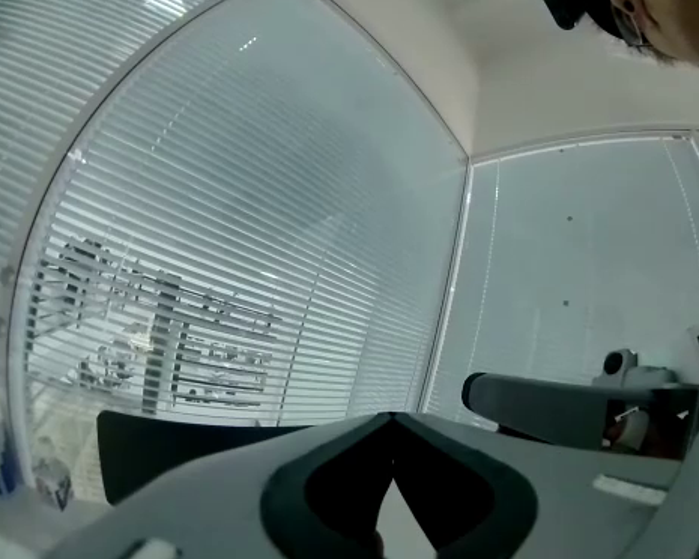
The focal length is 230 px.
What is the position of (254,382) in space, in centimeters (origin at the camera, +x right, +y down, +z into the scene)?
(-21.4, 21.9, 46.1)

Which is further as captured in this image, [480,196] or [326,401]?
[480,196]

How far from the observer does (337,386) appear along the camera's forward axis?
589 millimetres

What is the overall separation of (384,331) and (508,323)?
450 millimetres

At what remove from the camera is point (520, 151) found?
0.78 m

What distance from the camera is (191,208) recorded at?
1.283 feet

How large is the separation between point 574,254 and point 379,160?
2.347 feet

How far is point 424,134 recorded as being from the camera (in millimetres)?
771

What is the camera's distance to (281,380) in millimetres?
497

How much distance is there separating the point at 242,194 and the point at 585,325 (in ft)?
3.21

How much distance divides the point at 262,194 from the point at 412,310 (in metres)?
0.57

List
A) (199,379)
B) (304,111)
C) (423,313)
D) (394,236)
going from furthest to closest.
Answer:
1. (423,313)
2. (394,236)
3. (304,111)
4. (199,379)

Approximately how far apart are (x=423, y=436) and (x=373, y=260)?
59.0 cm

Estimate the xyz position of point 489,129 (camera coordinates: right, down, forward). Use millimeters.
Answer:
(673, -797, 930)

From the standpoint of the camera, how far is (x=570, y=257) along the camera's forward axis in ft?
1.79

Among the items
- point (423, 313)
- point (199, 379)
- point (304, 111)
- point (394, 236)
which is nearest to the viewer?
point (199, 379)

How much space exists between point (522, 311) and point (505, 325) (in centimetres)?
7.7

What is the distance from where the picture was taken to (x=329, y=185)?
561mm

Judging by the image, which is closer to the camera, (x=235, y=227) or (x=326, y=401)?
(x=235, y=227)

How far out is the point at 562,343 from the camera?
49.9 centimetres

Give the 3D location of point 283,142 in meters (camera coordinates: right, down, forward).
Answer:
(-0.156, -0.309, 0.484)

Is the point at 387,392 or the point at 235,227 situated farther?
the point at 387,392

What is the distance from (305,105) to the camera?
50.4cm
